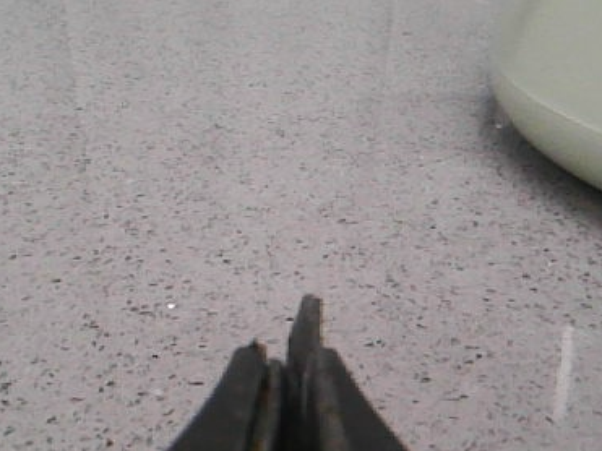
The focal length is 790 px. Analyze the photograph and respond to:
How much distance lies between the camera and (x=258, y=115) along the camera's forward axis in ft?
1.240

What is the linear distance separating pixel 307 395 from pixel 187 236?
0.174 metres

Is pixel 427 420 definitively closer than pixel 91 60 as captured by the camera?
Yes

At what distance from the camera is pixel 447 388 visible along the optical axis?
0.708 ft

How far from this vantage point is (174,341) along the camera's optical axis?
0.228 m

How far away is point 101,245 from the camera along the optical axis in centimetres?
27.0

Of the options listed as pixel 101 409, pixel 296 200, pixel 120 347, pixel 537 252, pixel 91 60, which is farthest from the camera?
pixel 91 60

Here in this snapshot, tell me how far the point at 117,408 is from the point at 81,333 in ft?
0.110

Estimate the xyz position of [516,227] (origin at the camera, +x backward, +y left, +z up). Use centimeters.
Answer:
(-29.5, -8.0, -0.1)

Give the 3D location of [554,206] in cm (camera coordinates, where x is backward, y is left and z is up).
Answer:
(-31.2, -9.9, 0.7)

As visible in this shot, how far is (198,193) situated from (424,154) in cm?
10.4

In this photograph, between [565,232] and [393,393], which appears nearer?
[393,393]

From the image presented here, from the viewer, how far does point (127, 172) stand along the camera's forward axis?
12.54 inches

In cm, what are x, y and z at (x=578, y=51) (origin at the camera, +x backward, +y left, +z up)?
(-28.2, -9.8, 6.1)

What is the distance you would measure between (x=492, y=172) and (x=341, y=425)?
257mm

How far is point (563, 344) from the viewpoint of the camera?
0.235 metres

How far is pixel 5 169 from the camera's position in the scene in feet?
1.036

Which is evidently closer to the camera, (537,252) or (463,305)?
(463,305)

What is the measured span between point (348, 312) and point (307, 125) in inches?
5.82

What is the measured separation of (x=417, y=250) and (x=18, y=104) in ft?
0.687

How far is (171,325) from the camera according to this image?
0.766 ft

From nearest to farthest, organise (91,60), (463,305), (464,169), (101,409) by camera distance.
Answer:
1. (101,409)
2. (463,305)
3. (464,169)
4. (91,60)

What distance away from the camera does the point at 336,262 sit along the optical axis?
0.882 ft
